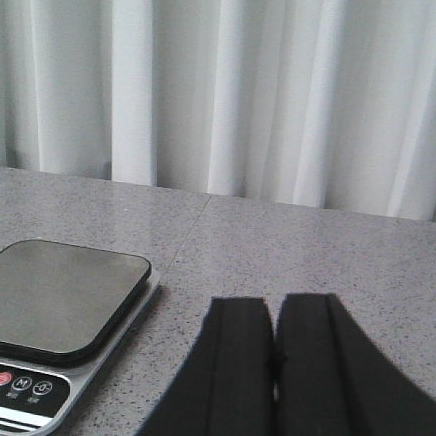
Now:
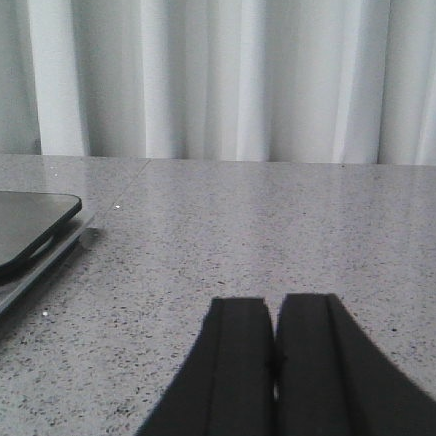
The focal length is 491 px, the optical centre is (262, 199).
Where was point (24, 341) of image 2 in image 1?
[96, 423]
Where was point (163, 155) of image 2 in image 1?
[223, 191]
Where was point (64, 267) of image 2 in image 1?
[131, 333]
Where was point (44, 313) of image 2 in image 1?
[113, 390]
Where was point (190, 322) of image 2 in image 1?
hidden
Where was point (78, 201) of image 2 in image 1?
[148, 267]
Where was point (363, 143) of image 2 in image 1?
[421, 199]
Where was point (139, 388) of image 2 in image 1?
out of view
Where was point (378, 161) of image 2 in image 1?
[434, 218]
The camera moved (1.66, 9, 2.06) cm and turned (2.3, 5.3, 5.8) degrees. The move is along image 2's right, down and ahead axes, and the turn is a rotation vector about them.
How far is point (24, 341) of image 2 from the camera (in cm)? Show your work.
Match in image 1: (96, 423)
Lens distortion: small
Without the rotation = (96, 423) rotated by (-2.3, -5.3, -5.8) degrees = (66, 475)
Shift in y = 475 - 341 = 134 px
Pixels from centre = 475 - 199 = 276 px
Depth = (focal length * move down - pixels from centre * move ahead) / shift = (491 * 9 - 276 * 2.06) / 134 = (4419 - 568.56) / 134 = 3850.44 / 134 = 28.7 cm
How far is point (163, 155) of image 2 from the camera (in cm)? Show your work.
Match in image 1: (223, 191)
Lens distortion: small
Without the rotation = (223, 191) rotated by (-2.3, -5.3, -5.8) degrees = (177, 217)
Shift in y = 217 - 155 = 62 px
Pixels from centre = 217 - 199 = 18 px
Depth = (focal length * move down - pixels from centre * move ahead) / shift = (491 * 9 - 18 * 2.06) / 62 = (4419 - 37.08) / 62 = 4381.92 / 62 = 70.7 cm
